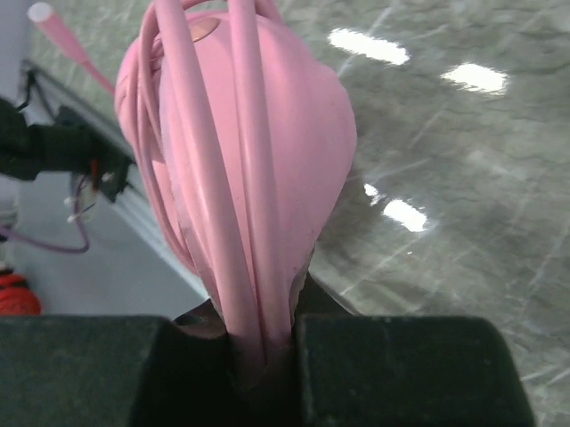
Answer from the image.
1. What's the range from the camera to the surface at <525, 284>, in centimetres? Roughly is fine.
Roughly 20 centimetres.
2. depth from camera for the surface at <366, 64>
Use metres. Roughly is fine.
Looks like 0.24 metres.
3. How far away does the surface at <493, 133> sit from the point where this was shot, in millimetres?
That's 200 millimetres.
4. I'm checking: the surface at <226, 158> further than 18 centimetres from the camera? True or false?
false
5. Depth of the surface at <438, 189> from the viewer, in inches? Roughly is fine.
It's roughly 9 inches from the lens.
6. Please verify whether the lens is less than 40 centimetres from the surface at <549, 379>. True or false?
true
